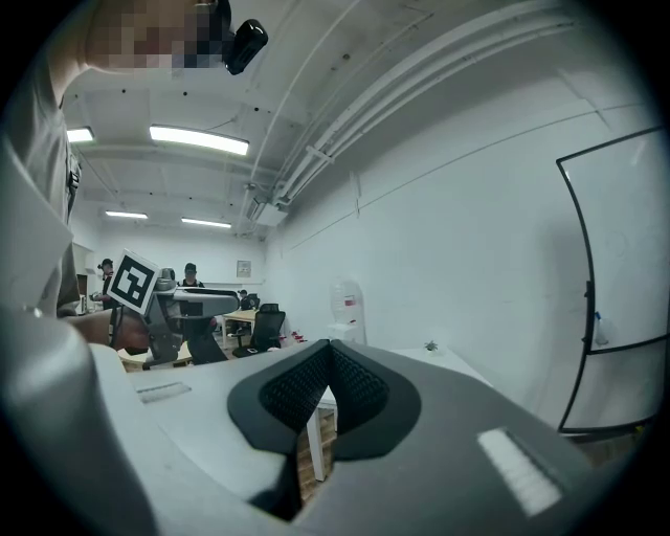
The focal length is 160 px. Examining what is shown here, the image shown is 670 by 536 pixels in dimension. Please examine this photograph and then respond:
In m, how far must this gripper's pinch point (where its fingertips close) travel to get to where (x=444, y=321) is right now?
1.236

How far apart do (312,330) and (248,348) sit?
3.270 feet

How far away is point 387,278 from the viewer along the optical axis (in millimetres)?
1405

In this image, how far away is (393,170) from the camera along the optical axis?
138.7 cm

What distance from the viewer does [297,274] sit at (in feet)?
9.647

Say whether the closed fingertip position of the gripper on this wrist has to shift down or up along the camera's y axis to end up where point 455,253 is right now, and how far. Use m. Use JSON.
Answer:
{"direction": "up", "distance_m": 0.130}

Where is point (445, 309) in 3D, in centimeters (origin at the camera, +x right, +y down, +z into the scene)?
(80.1, 32.0, 98.1)

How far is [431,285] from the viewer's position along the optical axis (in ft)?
3.542

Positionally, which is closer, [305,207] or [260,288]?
[305,207]

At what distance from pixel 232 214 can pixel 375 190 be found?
390.4 cm

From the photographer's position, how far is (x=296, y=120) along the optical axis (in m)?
1.710

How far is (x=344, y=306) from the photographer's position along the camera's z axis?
153.1 centimetres

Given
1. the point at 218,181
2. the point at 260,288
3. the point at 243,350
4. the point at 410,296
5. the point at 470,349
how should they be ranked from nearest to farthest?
1. the point at 470,349
2. the point at 410,296
3. the point at 243,350
4. the point at 218,181
5. the point at 260,288

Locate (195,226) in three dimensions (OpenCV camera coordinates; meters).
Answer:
(-4.075, -1.126, 3.726)

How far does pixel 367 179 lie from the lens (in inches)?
65.42

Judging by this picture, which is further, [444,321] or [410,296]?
[410,296]

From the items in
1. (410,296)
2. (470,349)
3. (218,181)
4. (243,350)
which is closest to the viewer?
(470,349)

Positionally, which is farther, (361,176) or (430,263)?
(361,176)

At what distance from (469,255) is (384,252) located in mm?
720

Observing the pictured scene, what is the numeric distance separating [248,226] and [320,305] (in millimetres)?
3533

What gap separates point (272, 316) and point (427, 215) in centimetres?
234.0

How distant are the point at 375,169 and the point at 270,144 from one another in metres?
1.842

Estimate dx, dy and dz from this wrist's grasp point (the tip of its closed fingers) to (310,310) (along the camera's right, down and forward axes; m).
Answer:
(-0.373, 0.683, 2.386)

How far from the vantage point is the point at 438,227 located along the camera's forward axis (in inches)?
41.61

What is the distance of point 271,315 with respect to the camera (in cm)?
226.6

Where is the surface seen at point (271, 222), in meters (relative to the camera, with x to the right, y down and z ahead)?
(-1.425, -0.973, 3.434)

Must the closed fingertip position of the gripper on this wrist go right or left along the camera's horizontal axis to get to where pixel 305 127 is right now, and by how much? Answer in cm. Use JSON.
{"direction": "left", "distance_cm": 40.9}
